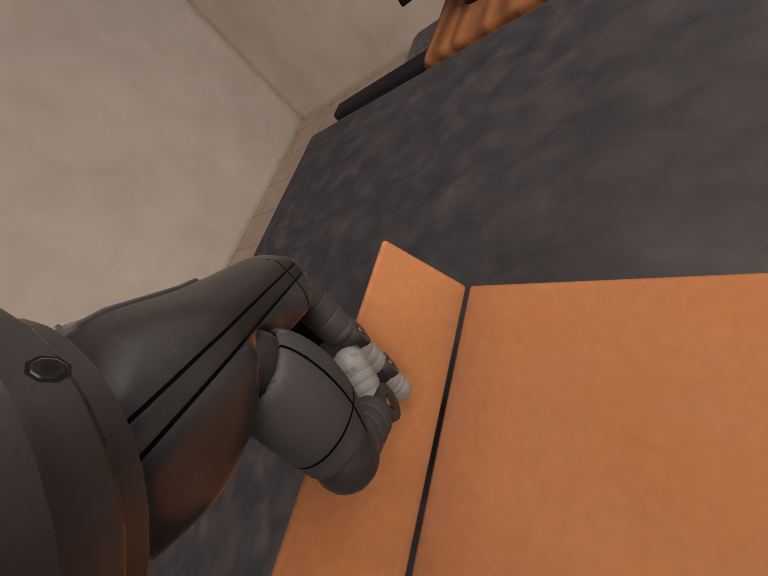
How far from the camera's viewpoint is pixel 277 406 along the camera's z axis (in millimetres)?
71

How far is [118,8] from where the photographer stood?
2.554 meters

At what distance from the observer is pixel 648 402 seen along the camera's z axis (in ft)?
0.395

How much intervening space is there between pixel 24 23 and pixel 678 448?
3698mm

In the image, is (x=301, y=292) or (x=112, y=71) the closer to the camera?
(x=301, y=292)

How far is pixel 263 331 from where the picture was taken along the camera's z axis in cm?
7.9

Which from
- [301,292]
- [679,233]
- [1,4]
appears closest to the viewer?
[301,292]

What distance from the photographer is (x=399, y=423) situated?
15.6cm

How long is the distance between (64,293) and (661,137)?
314.9 centimetres

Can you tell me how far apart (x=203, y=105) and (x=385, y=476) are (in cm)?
373.4

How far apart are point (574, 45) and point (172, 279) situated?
3.116 metres

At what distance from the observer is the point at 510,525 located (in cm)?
12.9

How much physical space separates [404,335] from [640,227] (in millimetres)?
200

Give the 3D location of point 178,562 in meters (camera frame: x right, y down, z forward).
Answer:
(-0.234, 0.312, 0.373)

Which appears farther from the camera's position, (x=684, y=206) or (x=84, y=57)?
(x=84, y=57)

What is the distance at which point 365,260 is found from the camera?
422mm

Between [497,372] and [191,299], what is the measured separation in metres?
0.138

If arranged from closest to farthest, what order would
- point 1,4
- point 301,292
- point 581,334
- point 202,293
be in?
point 202,293 → point 301,292 → point 581,334 → point 1,4

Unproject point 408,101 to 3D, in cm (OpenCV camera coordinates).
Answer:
(4.2, -31.8, 55.9)

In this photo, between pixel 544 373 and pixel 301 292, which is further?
pixel 544 373

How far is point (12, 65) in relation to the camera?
2123mm

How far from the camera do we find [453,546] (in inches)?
5.40

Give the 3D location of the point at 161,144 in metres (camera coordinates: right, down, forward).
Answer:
(-1.858, -1.198, 2.735)
